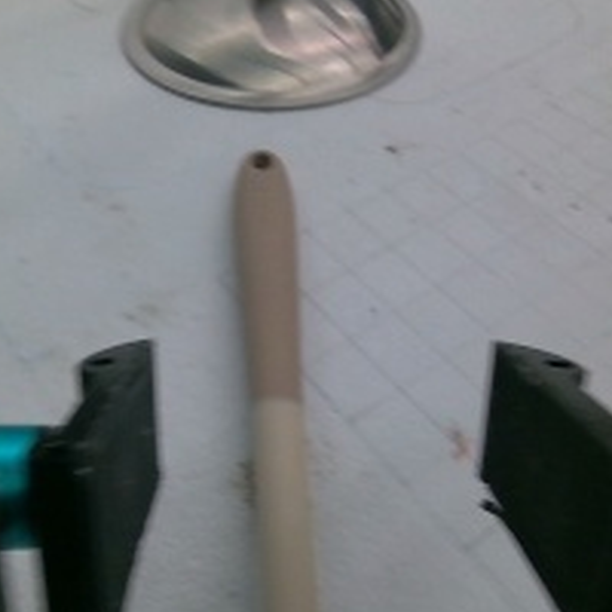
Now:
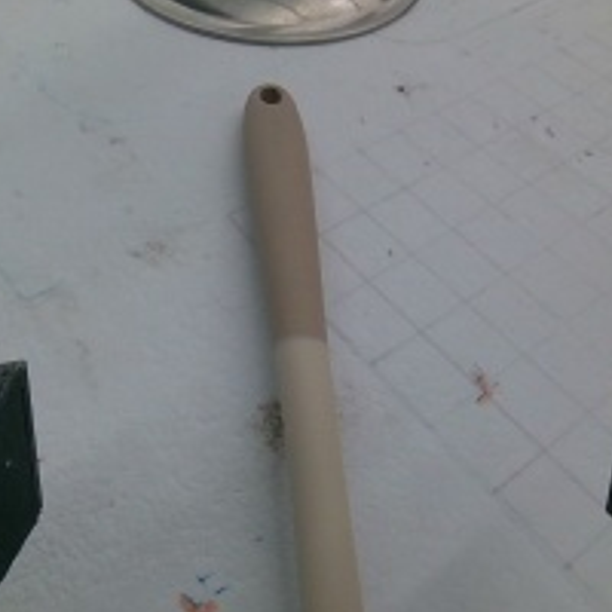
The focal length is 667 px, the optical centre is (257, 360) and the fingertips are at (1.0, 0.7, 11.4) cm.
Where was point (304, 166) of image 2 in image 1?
[290, 230]
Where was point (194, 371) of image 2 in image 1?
[179, 430]
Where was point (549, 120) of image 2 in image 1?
[536, 175]
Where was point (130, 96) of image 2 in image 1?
[131, 164]
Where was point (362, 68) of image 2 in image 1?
[354, 130]
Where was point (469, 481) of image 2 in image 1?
[442, 538]
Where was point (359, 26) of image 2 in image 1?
[353, 88]
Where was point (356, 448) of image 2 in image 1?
[331, 505]
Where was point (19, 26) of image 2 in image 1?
[33, 101]
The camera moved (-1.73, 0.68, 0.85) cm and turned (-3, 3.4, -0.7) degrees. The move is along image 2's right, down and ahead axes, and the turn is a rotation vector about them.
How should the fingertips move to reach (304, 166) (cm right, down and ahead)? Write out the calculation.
Match in image 1: (290, 230)
Lens distortion: small
With the camera's turn undone = (290, 230) rotated by (3, -3.4, 0.7) degrees = (252, 194)
Shift in x = 252 - 304 = -52 px
Pixels from centre = 252 - 257 = -5 px
Depth = (focal length * move right - pixels from centre * move ahead) / shift = (667 * (-1.73) - (-5) * 0.85) / (-52) = (-1153.91 - (-4.25)) / (-52) = -1149.66 / (-52) = 22.1 cm
Right of the camera = (x - centre x) * depth / focal length = (304 - 257) * 22.1 / 667 = 1.6 cm
Down from the camera = (y - centre y) * depth / focal length = (166 - 360) * 22.1 / 667 = -6.4 cm
From the fingertips = (right, down, depth) - fingertips = (1.6, -6.4, 22.1) - (1.0, 0.7, 11.4) = (0.6, -7.1, 10.7) cm
Would closing now pinch that exact spot? no
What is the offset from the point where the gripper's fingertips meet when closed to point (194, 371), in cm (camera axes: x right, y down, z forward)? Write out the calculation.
Match in image 1: (179, 430)
Lens distortion: small
With the camera's turn undone = (179, 430) rotated by (3, -3.4, 0.7) degrees = (138, 394)
Shift in x = 138 - 194 = -56 px
Pixels from centre = 138 - 257 = -119 px
Depth = (focal length * move right - pixels from centre * move ahead) / shift = (667 * (-1.73) - (-119) * 0.85) / (-56) = (-1153.91 - (-101.15)) / (-56) = -1052.76 / (-56) = 18.8 cm
Right of the camera = (x - centre x) * depth / focal length = (194 - 257) * 18.8 / 667 = -1.8 cm
Down from the camera = (y - centre y) * depth / focal length = (371 - 360) * 18.8 / 667 = 0.3 cm
From the fingertips = (right, down, depth) - fingertips = (-1.8, 0.3, 18.8) - (1.0, 0.7, 11.4) = (-2.8, -0.4, 7.4) cm
Would closing now pinch that exact spot? no
